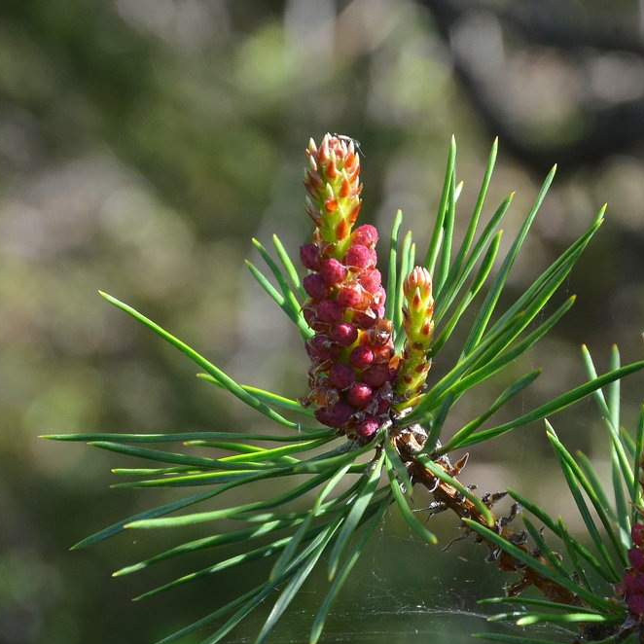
Q: What gripper opening do I need for the red male pine cone at (345, 300) (centimetres)?
A: 1.1 cm.
Q: What's the physical length of the red male pine cone at (345, 300) (centimetres)?
A: 4.2 cm.
